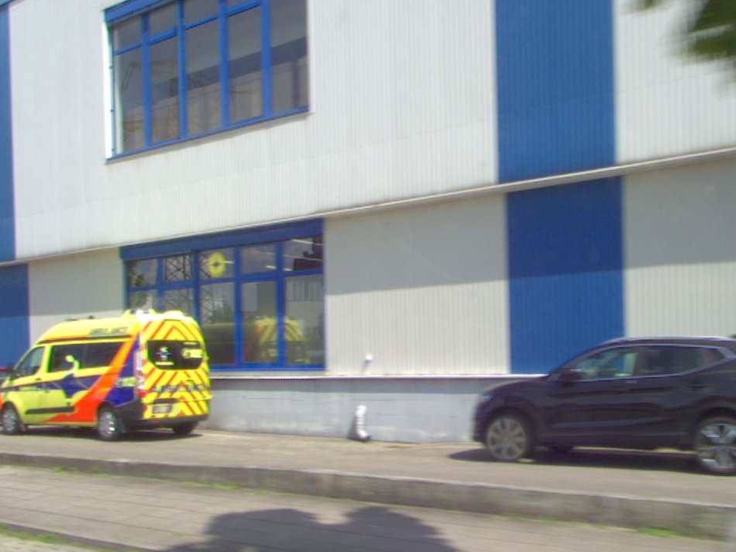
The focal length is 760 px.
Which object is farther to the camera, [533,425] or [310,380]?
[310,380]

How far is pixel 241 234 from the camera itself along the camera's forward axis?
16.3 metres

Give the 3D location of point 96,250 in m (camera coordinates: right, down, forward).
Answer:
(-6.42, -0.54, 18.70)

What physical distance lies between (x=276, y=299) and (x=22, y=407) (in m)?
5.88

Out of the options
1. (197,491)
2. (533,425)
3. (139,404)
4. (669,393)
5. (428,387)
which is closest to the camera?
(197,491)

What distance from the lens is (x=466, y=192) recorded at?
505 inches

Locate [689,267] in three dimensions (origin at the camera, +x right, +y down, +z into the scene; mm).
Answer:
(4692, -122, 10949)

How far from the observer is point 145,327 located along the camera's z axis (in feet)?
48.1

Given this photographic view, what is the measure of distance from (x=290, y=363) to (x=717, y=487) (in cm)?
931

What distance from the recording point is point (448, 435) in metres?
13.0

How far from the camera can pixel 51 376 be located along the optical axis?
15742 millimetres

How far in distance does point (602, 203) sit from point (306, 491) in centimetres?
690

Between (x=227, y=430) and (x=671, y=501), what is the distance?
11.0 meters

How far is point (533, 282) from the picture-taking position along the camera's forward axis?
1238 cm

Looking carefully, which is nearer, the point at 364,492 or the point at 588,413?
the point at 364,492

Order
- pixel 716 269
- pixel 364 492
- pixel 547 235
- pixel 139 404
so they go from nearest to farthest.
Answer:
pixel 364 492, pixel 716 269, pixel 547 235, pixel 139 404

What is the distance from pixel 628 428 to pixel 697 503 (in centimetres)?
227

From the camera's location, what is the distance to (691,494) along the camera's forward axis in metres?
7.29

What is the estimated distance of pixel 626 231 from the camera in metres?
11.5

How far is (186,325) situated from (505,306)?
21.5 feet

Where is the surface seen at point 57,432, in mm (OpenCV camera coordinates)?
(-7049, 3434, 17487)

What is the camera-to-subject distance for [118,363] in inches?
578

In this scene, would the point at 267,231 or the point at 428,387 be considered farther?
the point at 267,231
